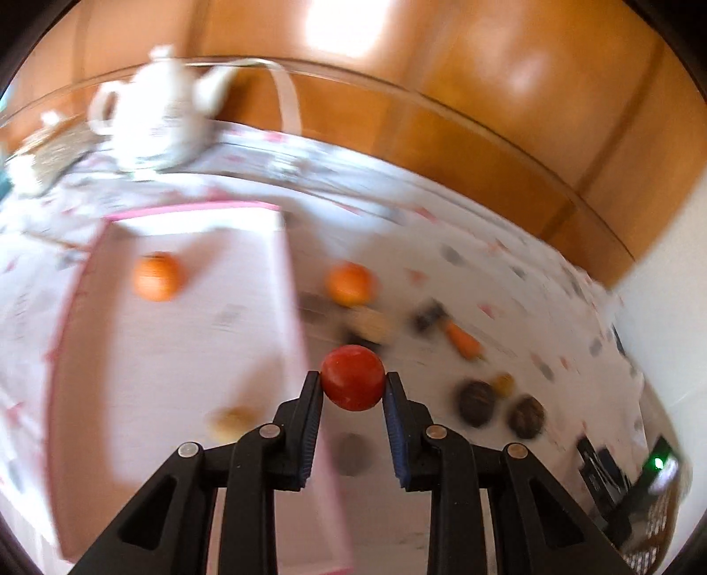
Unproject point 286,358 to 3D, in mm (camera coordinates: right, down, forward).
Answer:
(-46, 36, 188)

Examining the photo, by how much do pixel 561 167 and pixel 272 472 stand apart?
58.0cm

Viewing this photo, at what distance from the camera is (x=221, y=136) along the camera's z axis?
345mm

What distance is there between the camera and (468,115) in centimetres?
31.7

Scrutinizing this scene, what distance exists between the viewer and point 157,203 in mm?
242

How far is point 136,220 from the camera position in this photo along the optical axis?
19.6 centimetres

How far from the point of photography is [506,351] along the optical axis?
0.276 metres

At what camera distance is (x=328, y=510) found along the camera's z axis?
0.373ft

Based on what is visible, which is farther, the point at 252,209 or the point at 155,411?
the point at 252,209

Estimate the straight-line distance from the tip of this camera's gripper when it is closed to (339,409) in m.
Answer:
0.063

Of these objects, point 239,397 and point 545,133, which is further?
point 545,133

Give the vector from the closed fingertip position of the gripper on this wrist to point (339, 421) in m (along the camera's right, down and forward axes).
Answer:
(-0.008, 0.044, 0.045)

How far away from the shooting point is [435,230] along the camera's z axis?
13.36 inches

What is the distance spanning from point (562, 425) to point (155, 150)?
2.057 feet

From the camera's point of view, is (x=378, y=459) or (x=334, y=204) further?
(x=334, y=204)

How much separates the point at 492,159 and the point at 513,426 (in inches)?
16.10

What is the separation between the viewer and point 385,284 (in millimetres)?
271

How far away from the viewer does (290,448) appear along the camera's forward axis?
0.071 meters

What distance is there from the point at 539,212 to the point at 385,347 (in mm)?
457

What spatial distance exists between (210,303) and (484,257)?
348 millimetres

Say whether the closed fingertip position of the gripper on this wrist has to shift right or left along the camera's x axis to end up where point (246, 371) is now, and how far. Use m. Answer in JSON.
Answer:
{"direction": "left", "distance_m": 0.072}

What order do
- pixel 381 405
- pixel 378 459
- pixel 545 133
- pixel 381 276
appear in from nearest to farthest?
1. pixel 378 459
2. pixel 381 405
3. pixel 381 276
4. pixel 545 133

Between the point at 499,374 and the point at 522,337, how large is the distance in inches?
4.29

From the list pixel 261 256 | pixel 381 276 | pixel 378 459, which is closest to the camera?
pixel 378 459

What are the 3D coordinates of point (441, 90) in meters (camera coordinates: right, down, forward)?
(0.137, -0.326, 0.294)

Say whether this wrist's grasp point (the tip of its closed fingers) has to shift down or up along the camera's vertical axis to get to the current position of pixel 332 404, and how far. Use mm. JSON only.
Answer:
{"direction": "down", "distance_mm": 33}

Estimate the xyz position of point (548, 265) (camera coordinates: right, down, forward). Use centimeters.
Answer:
(41.1, -8.7, 45.0)
